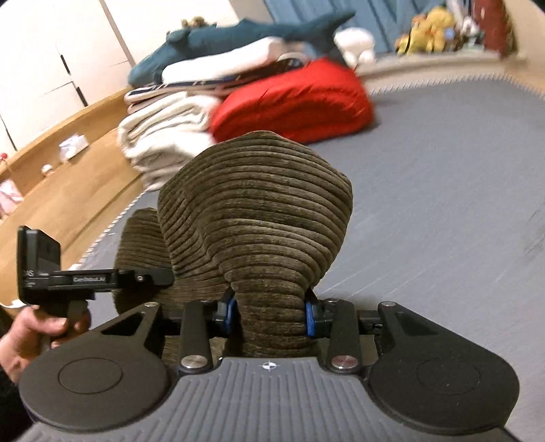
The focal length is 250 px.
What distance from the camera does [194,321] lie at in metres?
0.08

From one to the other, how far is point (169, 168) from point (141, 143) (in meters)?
0.21

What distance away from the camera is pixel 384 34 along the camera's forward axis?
137.5 centimetres

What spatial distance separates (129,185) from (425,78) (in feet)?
5.64

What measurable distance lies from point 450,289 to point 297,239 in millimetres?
263

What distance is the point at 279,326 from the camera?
103 mm

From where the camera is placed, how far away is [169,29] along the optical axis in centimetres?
113.2

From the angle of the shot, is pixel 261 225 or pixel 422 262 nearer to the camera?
pixel 261 225

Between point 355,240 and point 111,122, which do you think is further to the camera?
point 111,122

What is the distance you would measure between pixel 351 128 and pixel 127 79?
4.274ft

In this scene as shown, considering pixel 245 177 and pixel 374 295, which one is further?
pixel 374 295

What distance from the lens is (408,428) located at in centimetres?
3.4

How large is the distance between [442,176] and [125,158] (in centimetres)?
141.7

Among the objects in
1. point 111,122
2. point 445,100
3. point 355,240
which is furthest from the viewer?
point 111,122

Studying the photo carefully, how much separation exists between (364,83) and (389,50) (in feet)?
2.37

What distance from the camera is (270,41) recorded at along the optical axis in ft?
2.63

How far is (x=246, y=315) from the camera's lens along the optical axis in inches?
4.12

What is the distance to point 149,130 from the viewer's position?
3.566 feet

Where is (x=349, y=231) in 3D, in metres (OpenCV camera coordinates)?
(0.129, -0.002, 0.431)

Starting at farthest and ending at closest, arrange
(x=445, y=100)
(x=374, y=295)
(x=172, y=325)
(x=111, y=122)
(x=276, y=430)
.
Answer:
(x=111, y=122)
(x=445, y=100)
(x=374, y=295)
(x=172, y=325)
(x=276, y=430)

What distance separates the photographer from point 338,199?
117mm

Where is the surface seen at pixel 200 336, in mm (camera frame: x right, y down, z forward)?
(-22, 31, 70)

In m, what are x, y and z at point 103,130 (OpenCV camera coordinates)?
(-0.909, -0.537, 1.058)
